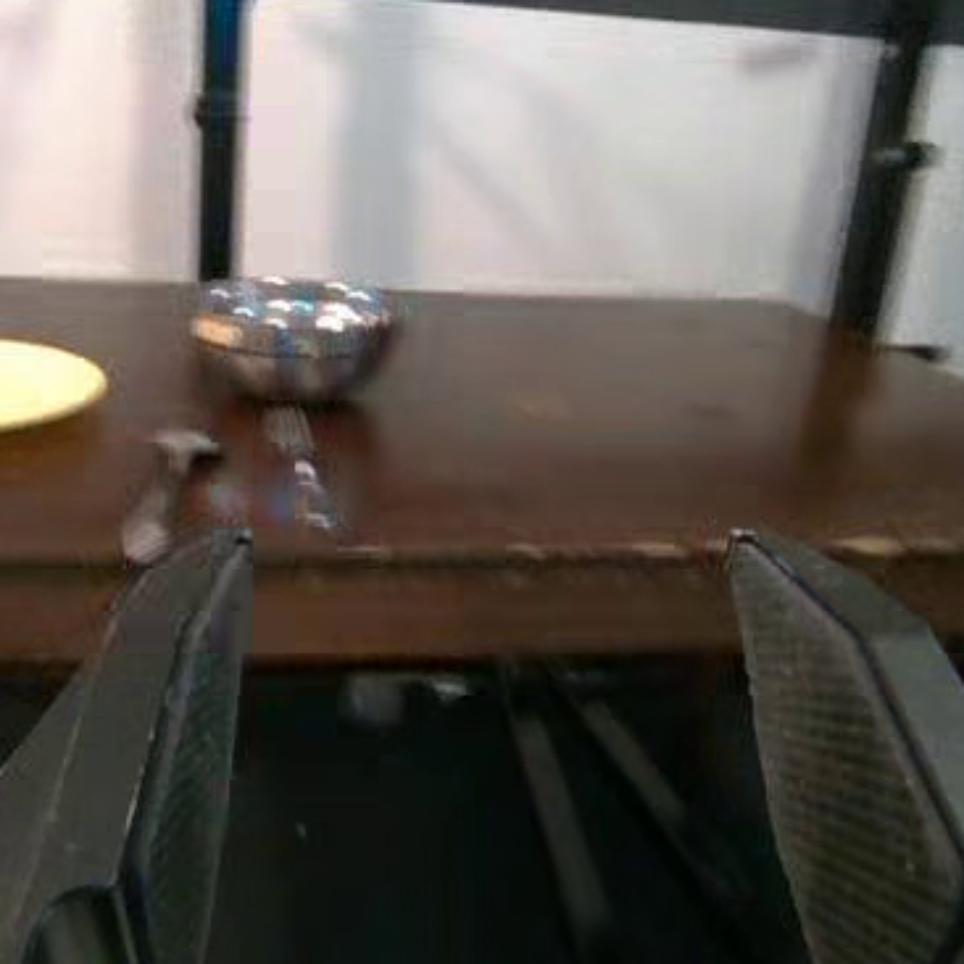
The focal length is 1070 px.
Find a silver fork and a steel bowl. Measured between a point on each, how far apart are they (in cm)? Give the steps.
Silver fork: pixel (283, 422), depth: about 67.8 cm
Steel bowl: pixel (288, 338), depth: about 71.3 cm
Offset across the image: about 5.6 cm
Depth offset = 71.3 - 67.8 = 3.5 cm
Total distance = sqrt(offset across the image^2 + depth offset^2) = sqrt(5.6^2 + 3.5^2) = 6.6 cm
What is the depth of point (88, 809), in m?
0.071
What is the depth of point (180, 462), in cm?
59.6
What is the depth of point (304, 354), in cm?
69.4
